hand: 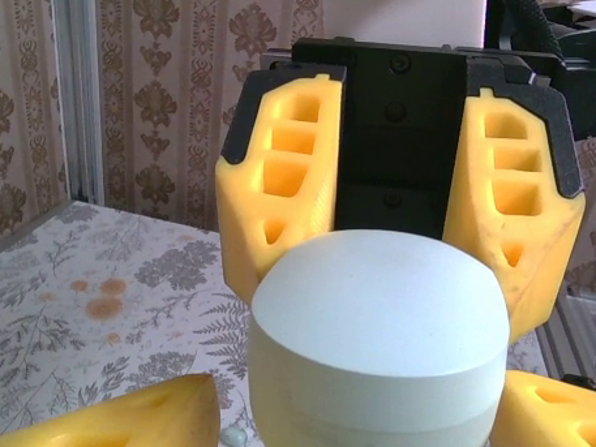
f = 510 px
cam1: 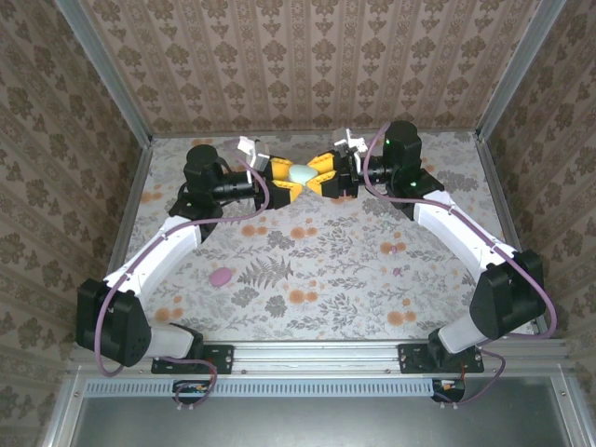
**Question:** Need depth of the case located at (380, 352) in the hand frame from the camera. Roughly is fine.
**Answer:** Approximately 63 mm

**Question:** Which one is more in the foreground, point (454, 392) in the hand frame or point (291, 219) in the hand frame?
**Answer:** Point (454, 392) in the hand frame

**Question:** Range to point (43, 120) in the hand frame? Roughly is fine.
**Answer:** Approximately 761 mm

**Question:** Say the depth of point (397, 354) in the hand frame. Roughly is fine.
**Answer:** Approximately 63 mm

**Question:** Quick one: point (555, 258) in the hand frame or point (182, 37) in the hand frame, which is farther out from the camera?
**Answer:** Point (182, 37) in the hand frame

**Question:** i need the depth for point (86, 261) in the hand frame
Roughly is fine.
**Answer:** Approximately 687 mm

